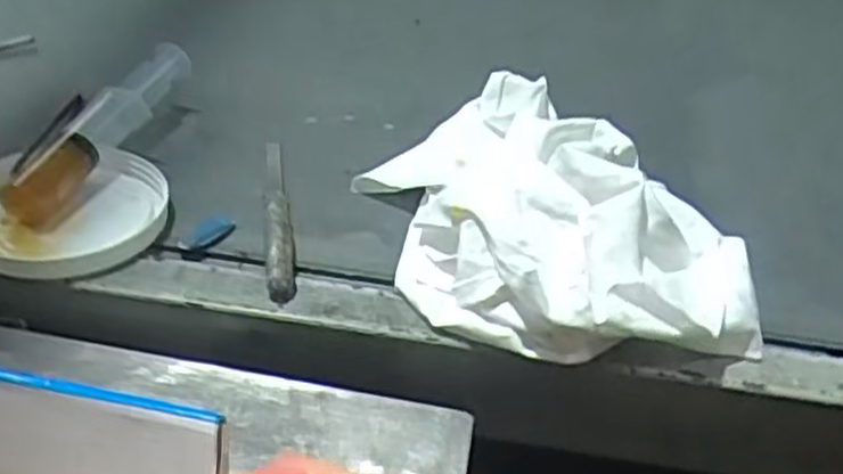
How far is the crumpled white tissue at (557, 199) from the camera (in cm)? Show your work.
Opposite edges: (471, 101), (758, 360)
Physical size parallel to the image plane ~ 24.8 cm
Size in pixels = sqrt((758 - 471)**2 + (360 - 101)**2) = 387 px
Focal length ~ 850 px
Depth = focal length * physical size / size in pixels = 850 * 24.8 / 387 = 54.5 cm
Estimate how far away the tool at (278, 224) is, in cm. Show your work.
Opposite edges: (277, 143), (282, 305)
Physical size parallel to the image plane ~ 10.8 cm
Size in pixels = sqrt((282 - 277)**2 + (305 - 143)**2) = 162 px
Depth = focal length * physical size / size in pixels = 850 * 10.8 / 162 = 56.7 cm
